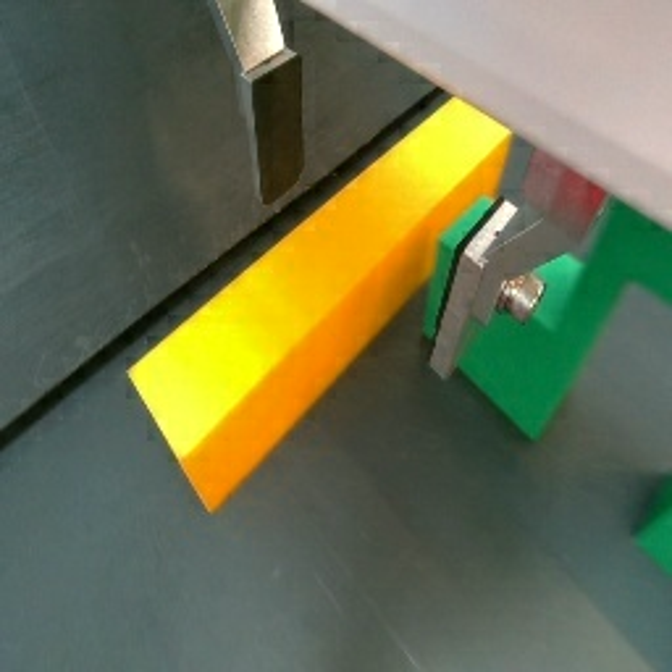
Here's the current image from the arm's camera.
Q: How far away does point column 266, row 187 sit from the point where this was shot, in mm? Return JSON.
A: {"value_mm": 129}
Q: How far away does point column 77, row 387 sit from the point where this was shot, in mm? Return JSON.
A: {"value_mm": 189}
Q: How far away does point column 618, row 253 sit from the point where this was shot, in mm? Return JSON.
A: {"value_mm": 109}
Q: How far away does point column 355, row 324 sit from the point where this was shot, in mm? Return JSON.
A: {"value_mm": 176}
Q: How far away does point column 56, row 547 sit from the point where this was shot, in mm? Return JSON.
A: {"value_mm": 154}
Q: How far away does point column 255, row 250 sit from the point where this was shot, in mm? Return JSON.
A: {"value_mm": 227}
